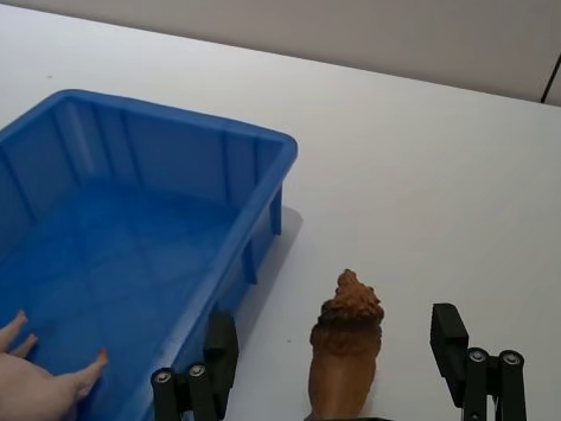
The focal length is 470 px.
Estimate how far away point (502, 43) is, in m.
0.487
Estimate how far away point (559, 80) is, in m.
0.498
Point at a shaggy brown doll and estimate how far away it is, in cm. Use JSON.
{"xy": [348, 339], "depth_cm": 21.4}
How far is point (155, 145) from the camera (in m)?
0.330
